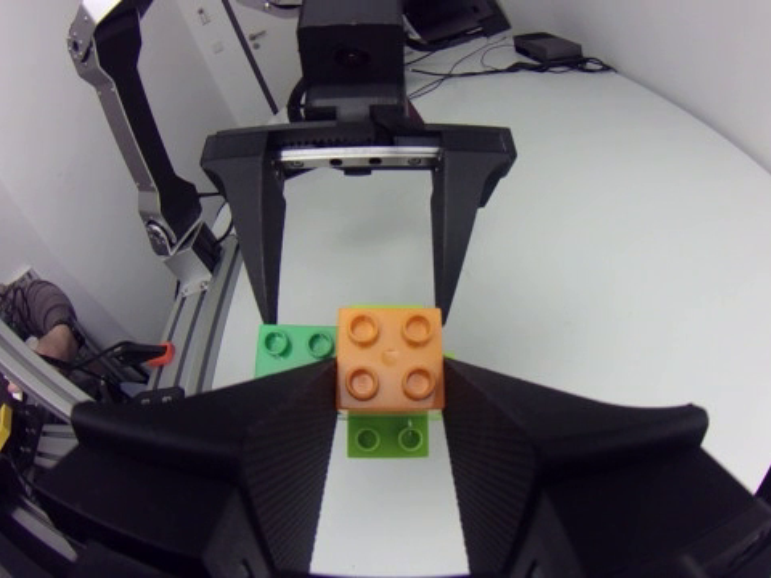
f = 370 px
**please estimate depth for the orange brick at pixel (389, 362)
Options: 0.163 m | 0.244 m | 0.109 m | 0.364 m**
0.109 m

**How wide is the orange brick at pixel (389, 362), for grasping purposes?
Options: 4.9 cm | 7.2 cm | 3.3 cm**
3.3 cm

